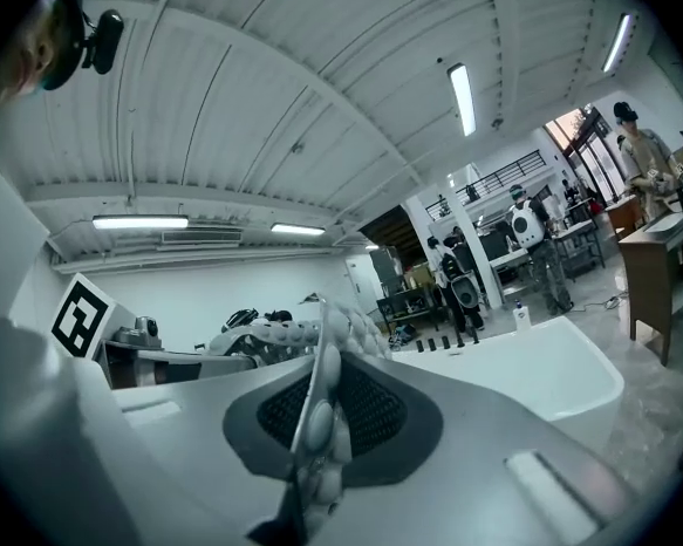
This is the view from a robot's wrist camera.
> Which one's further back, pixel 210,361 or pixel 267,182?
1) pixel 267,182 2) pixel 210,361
1
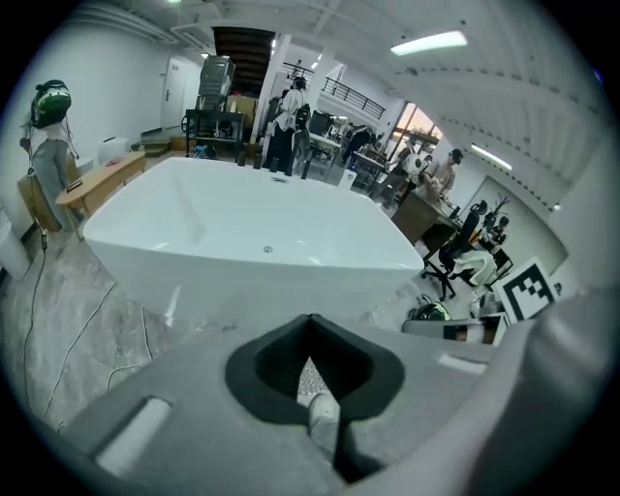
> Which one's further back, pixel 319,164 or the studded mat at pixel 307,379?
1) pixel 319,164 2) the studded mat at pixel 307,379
1
